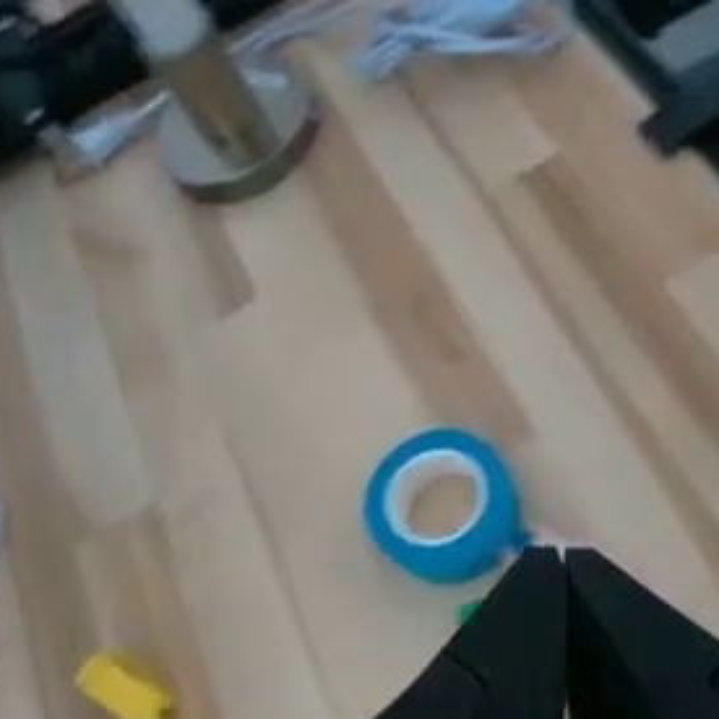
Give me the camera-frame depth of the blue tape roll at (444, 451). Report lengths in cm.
Somewhere near 35.9 centimeters.
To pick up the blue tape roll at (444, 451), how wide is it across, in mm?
About 61 millimeters across.
